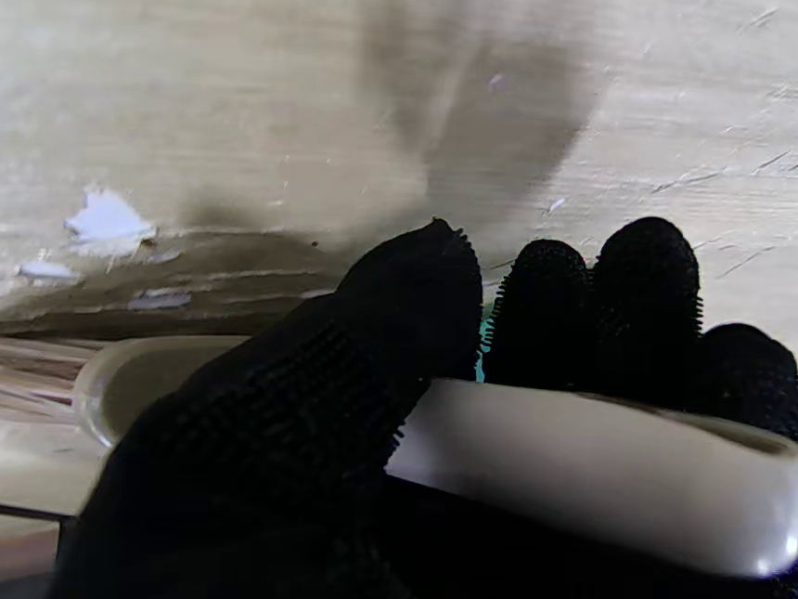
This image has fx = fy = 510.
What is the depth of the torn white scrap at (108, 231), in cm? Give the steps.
Actual size ≈ 1.3 cm
Edges: (83, 209), (132, 252)
Size in the image = √((132 − 83)² + (252 − 209)²) = 65 px
Distance = focal length × actual size / size in the image = 510 × 1.3 / 65 = 10.2 cm
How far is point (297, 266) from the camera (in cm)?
12.2
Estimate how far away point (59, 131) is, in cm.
7.5
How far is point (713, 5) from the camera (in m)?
0.078
